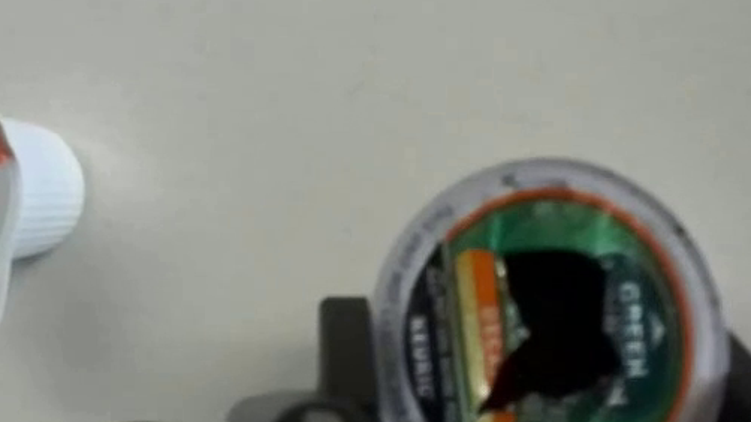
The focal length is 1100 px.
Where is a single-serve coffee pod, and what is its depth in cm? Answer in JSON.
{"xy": [551, 329], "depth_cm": 14.5}
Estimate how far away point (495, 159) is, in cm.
19.5
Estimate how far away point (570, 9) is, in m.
0.192
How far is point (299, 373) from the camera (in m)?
0.207
